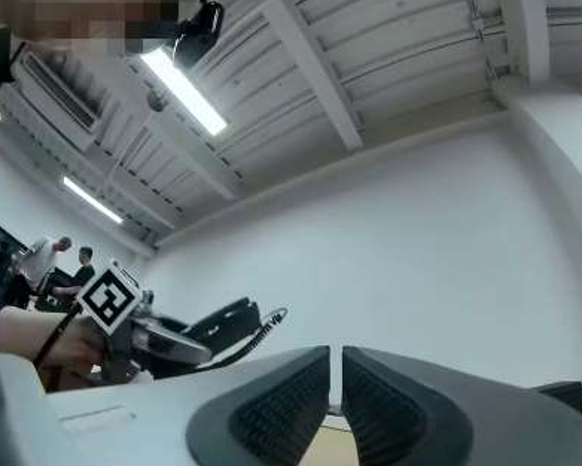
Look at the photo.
**Question:** So how far is the point at (215, 198) from the handset at (215, 328)?
**Answer:** 126.3 in

**Question:** What's the depth of the handset at (215, 328) in this frame?
**Answer:** 12.7 in

**Question:** Find the depth of the point at (215, 198).
**Answer:** 130.1 in

